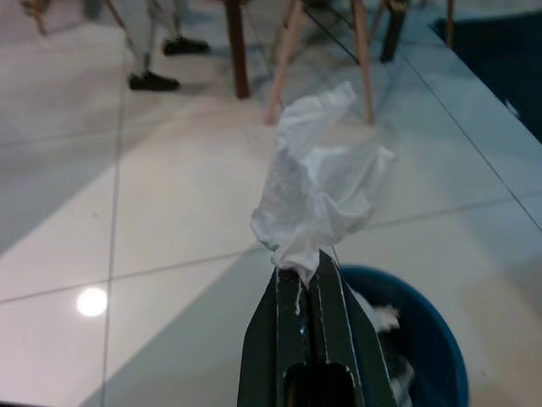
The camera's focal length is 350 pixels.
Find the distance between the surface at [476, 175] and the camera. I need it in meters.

Around 0.988 meters.

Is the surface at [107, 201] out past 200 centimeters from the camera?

nope

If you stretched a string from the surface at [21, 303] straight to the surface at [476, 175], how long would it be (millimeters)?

Close to 1204 millimeters.

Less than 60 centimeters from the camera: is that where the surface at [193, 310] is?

nope

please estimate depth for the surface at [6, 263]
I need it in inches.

The surface at [6, 263] sits about 32.0 inches away.

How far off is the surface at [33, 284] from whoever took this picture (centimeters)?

Close to 78.8 centimeters.

